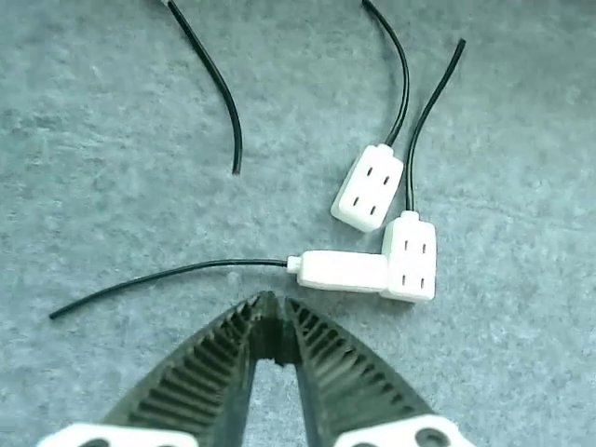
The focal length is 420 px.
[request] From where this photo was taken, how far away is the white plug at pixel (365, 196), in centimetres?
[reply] 25.6 cm.
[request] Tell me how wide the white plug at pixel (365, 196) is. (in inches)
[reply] 1.2 in.
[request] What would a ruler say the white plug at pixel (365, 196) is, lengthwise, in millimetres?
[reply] 58 mm.
